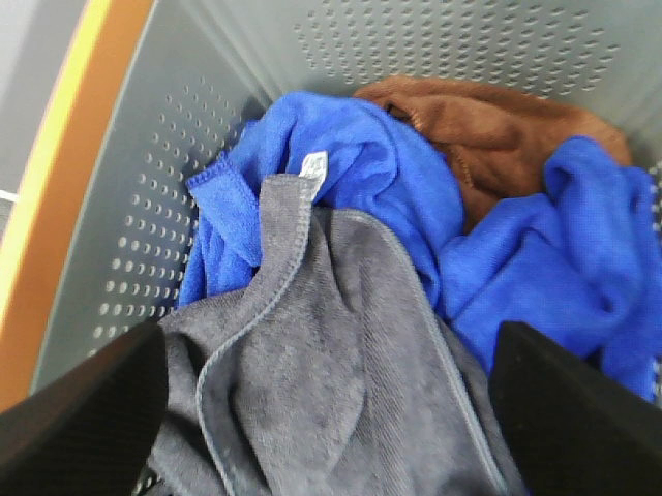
How far is the spot at (129, 186) from the bright blue cloth at (362, 176)?
=> The distance is about 12.4 cm.
How far is the spot at (484, 150) from the rust-brown cloth at (497, 124)?
=> My estimate is 1.7 cm.
The rust-brown cloth at (497, 124) and the spot at (622, 52): which one is nearer to the camera?
=> The spot at (622, 52) is closer to the camera.
Looking at this photo, what's the depth of the bright blue cloth at (362, 176)?
=> Around 28.9 cm.
Between the spot at (502, 190) and the spot at (606, 200), which is nearer the lens?
=> Looks like the spot at (606, 200).
Which one is farther, camera-wise: the spot at (484, 150) or the spot at (129, 186)?
=> The spot at (484, 150), it's more distant.
